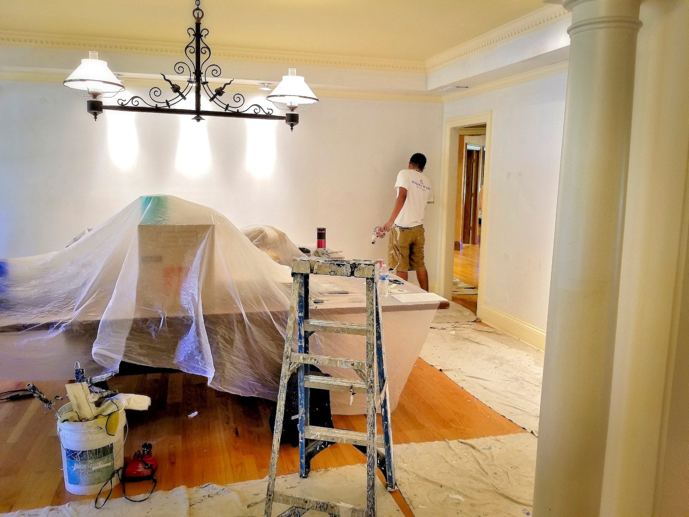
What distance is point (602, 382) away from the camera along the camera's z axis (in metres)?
1.57

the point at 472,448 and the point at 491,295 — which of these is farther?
the point at 491,295

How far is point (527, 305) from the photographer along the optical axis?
424 centimetres

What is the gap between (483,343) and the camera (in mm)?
4191

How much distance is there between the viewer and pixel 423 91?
17.1ft

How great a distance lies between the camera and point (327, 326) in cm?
192

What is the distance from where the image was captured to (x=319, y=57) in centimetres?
482

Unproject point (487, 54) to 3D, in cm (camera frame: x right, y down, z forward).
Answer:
(115, -164, 417)

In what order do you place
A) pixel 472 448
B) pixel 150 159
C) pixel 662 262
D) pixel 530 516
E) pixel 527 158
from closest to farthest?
pixel 662 262, pixel 530 516, pixel 472 448, pixel 527 158, pixel 150 159

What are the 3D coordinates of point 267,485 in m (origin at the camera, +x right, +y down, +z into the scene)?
(-0.30, 0.90, 2.05)

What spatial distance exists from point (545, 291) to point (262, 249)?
2201 millimetres

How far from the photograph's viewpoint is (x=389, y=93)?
5.36 m

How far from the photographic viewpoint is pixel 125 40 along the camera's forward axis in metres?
4.43

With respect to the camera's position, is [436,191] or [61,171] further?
[436,191]

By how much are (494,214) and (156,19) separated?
10.5ft

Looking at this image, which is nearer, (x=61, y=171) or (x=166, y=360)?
(x=166, y=360)

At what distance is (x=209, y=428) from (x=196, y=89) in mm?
1806

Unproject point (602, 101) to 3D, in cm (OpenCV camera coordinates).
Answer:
(74, -45, 148)

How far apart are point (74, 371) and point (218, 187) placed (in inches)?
122

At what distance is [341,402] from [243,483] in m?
0.76

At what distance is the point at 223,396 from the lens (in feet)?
10.2

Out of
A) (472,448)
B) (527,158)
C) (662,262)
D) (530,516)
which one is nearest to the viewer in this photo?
(662,262)

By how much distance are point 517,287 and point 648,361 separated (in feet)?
9.57
